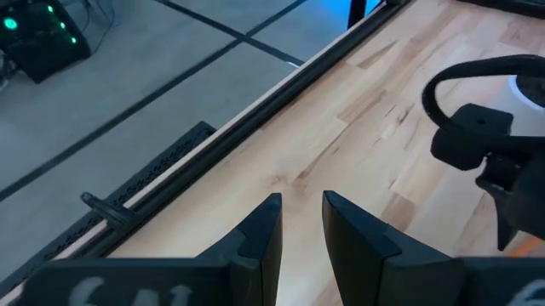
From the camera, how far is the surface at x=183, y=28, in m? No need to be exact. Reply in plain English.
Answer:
Relative to the camera, the surface at x=183, y=28 sits at a depth of 2.43 meters.
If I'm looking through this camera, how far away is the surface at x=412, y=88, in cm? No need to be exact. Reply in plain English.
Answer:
From the viewpoint of this photo, the surface at x=412, y=88 is 42 centimeters away.
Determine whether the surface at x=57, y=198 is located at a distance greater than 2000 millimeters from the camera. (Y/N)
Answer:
N
